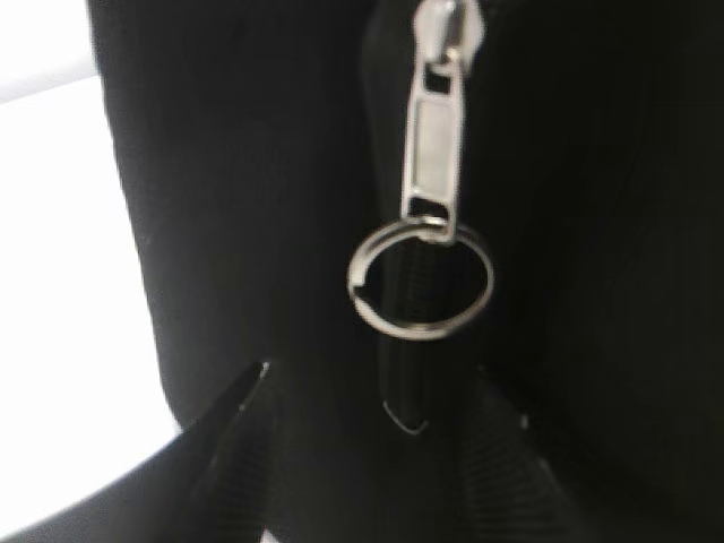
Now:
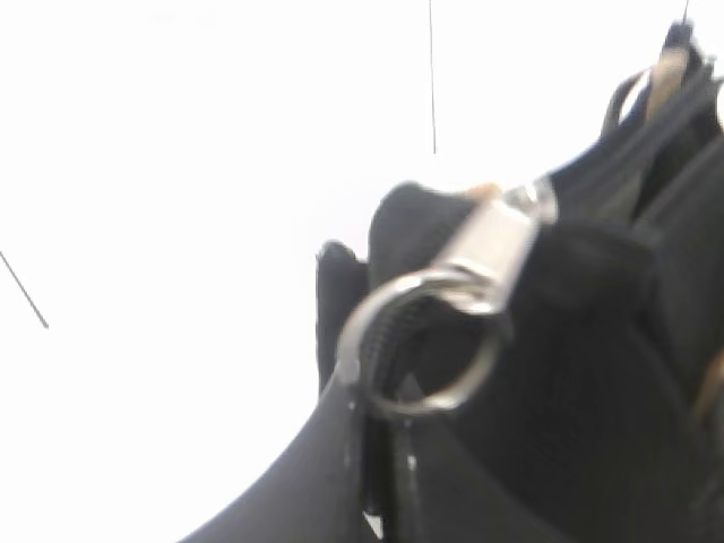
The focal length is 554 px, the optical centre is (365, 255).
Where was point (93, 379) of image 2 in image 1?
out of view
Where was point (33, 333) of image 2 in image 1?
out of view
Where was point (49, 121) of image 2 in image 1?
out of view
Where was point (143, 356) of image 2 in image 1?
out of view
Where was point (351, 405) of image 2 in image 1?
on the gripper
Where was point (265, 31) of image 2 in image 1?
out of view
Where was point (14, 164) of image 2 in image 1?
out of view
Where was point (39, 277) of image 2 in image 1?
out of view
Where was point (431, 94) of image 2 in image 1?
out of view
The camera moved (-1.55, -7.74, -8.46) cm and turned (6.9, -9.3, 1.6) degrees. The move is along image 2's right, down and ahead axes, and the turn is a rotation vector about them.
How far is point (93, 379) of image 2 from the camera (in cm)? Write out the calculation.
Same point in image 1: out of view, so can't triangulate
Estimated depth ≈ 38.3 cm
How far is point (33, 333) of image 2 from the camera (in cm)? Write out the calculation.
Same point in image 1: out of view, so can't triangulate
Estimated depth ≈ 42.1 cm
